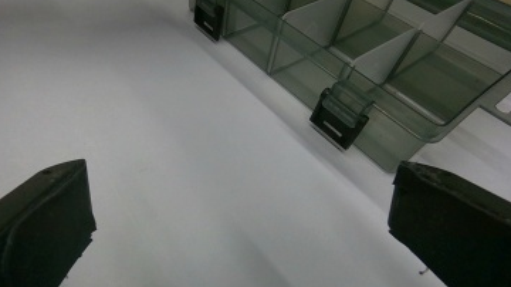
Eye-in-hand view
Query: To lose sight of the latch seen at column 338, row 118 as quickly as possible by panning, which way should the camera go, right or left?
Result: left
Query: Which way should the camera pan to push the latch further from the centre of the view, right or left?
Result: left
